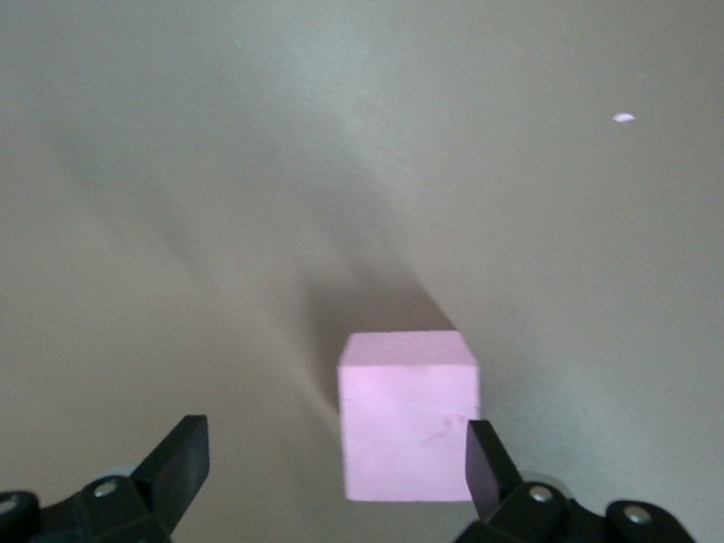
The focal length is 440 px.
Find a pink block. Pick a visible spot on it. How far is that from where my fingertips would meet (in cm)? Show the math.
Where the fingertips would meet: pixel (338, 442), depth ~ 16.4 cm
Pink block: pixel (408, 384), depth ~ 18.8 cm
Forward = object depth - fingertip depth = 18.8 - 16.4 = 2.4 cm
Right of the fingertips ~ 2.9 cm
Down from the fingertips ~ -1.6 cm
Straight-line distance = sqrt(forward**2 + right**2 + down**2) = sqrt(2.4**2 + 2.9**2 + (-1.6)**2) = 4.1 cm
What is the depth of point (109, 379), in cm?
26.4
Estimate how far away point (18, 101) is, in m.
0.246
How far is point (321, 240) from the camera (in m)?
0.244
